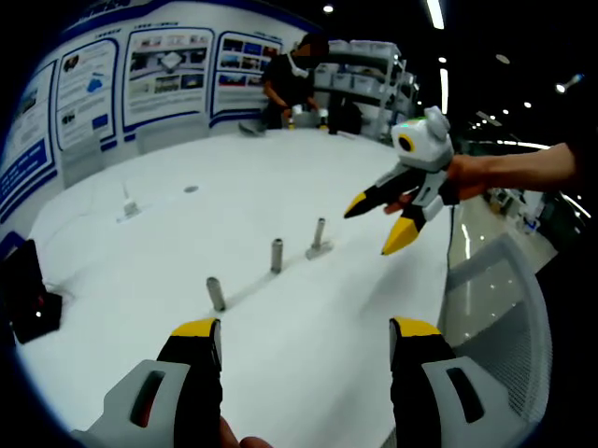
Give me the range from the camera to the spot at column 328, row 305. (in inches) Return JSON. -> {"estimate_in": 10.0}
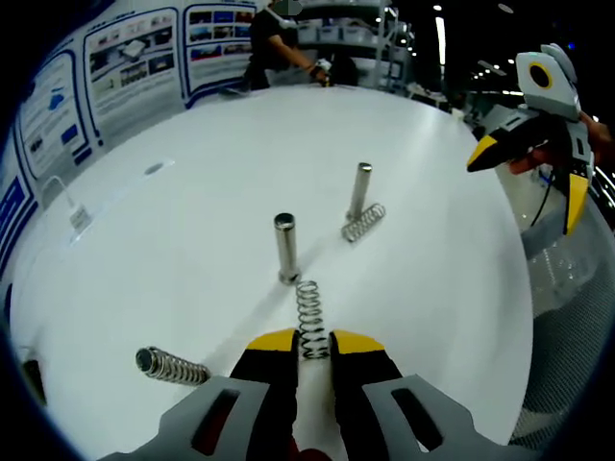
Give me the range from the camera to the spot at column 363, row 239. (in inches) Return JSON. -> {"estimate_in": 7.1}
